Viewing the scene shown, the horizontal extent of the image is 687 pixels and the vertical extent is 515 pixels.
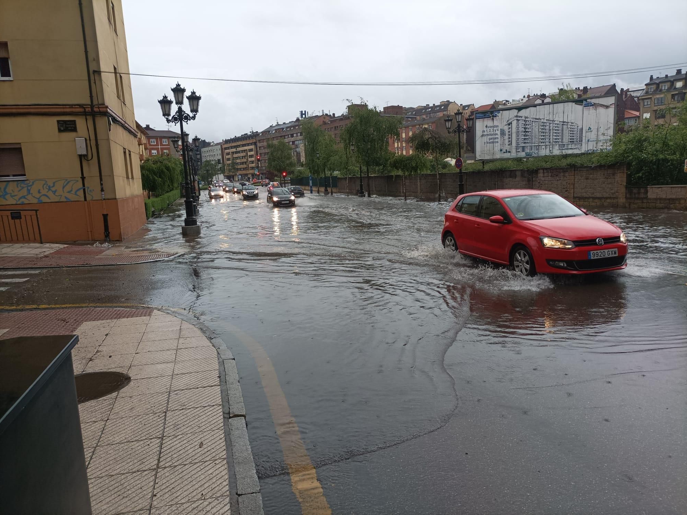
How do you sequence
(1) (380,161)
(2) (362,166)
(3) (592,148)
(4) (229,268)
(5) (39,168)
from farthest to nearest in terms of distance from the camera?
(2) (362,166) > (1) (380,161) > (3) (592,148) > (5) (39,168) > (4) (229,268)

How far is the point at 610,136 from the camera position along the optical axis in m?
34.4

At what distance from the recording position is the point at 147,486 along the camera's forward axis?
3.19 metres

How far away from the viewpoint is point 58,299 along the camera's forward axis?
8943 mm

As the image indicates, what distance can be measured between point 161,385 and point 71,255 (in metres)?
11.1

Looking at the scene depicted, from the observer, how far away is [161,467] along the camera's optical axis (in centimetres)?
341

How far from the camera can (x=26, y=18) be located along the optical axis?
16.4 m

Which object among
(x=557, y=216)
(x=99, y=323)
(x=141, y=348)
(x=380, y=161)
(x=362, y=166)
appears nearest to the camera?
(x=141, y=348)

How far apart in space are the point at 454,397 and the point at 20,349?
3352mm

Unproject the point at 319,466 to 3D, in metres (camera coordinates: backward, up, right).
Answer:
(-3.48, -1.41, -0.17)

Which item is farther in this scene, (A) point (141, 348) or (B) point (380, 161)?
(B) point (380, 161)

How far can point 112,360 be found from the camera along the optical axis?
5.54 metres

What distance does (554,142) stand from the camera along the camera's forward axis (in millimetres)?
39256

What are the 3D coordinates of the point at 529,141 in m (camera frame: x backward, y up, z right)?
(-39.82, 8.99, 14.35)

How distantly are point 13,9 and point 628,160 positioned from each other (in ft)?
83.4

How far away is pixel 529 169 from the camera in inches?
1181

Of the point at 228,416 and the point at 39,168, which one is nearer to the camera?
the point at 228,416

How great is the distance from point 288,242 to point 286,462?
13.4m

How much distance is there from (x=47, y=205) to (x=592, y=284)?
1647 centimetres

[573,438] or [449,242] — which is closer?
[573,438]

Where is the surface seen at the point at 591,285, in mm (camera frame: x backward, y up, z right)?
(-8650, -476, 4159)

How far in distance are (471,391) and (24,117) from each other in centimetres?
1751

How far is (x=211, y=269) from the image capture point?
12.0m
